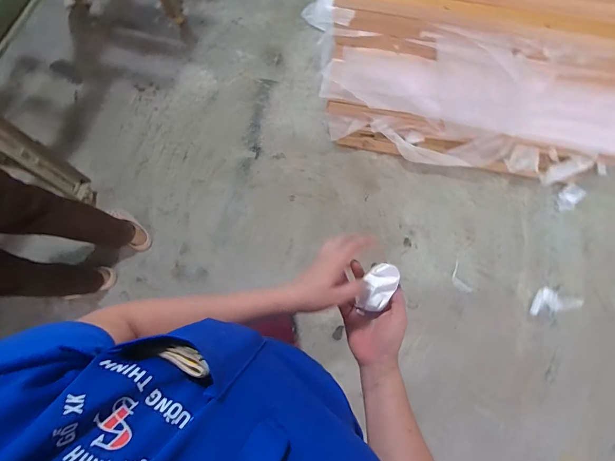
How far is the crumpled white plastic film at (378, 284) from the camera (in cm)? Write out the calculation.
Edges: (386, 262), (370, 312)
Real span ≈ 7.3 cm
Span in the image = √((386 − 370)² + (312 − 262)²) = 52 px
Focal length ≈ 350 px
Distance from the camera = focal length × real span ÷ span in the image = 350 × 7.3 ÷ 52 = 49.1 cm
